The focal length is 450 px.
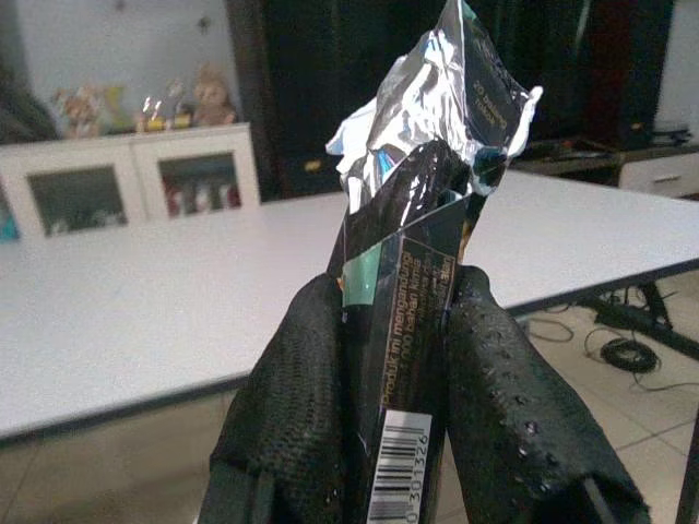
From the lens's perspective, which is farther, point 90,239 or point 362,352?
point 90,239

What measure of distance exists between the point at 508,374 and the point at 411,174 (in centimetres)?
4.3

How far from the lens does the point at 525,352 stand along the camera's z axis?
2.60 inches

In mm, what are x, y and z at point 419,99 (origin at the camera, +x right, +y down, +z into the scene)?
(15, -36, 99)

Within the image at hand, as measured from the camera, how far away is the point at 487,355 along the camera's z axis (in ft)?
0.217

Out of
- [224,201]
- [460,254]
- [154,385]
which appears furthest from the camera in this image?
[224,201]

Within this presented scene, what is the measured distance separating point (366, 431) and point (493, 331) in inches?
1.03

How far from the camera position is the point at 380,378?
74 mm

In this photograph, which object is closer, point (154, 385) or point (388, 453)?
point (388, 453)

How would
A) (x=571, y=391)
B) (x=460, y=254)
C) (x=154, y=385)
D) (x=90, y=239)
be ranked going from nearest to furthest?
(x=571, y=391) < (x=460, y=254) < (x=154, y=385) < (x=90, y=239)

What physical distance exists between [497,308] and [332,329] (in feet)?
0.094

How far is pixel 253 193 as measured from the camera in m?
1.396

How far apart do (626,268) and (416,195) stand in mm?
509

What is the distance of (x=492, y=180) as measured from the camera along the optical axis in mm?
93

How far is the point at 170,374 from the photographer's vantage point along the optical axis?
38.0 centimetres

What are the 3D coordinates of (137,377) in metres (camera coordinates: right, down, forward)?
(-0.184, 0.098, 0.378)

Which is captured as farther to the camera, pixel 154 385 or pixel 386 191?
pixel 154 385

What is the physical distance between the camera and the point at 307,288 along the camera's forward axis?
85mm

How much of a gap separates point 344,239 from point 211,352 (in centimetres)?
35.5

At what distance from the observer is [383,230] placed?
0.274 ft

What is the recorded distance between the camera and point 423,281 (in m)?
0.079

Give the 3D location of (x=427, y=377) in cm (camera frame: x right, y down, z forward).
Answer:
(1.3, 2.0, 7.6)
